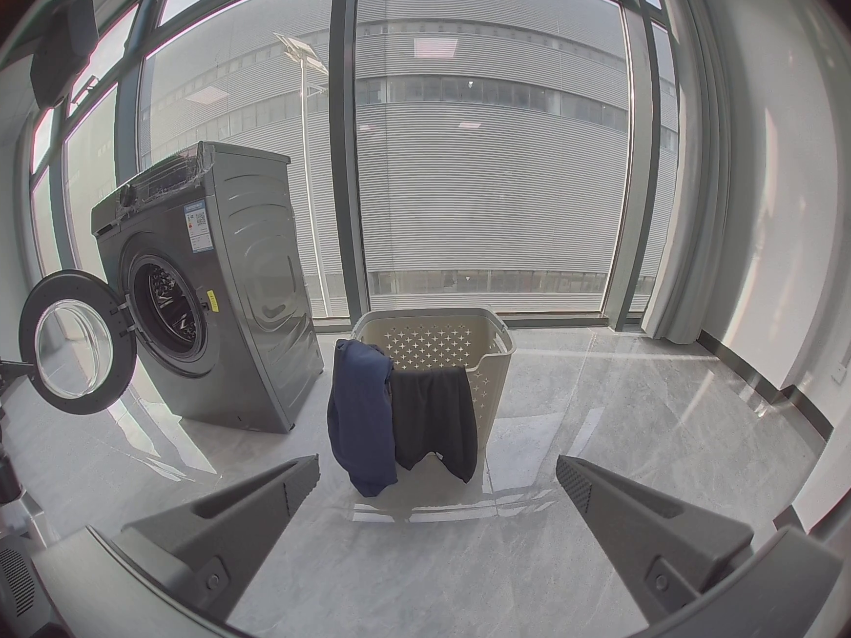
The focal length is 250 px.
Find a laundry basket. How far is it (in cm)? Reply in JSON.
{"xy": [425, 338], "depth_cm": 76.8}
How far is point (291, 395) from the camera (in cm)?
76.3
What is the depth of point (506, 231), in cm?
121.6
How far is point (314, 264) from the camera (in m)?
1.233
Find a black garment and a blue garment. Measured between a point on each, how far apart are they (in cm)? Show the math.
Black garment: pixel (432, 402), depth ≈ 53.1 cm
Blue garment: pixel (360, 398), depth ≈ 49.5 cm
Offset in the image plane ≈ 14.7 cm
Depth offset = 53.1 - 49.5 = 3.6 cm
Total distance = sqrt(offset in the image plane^2 + depth offset^2) = sqrt(14.7^2 + 3.6^2) = 15.1 cm
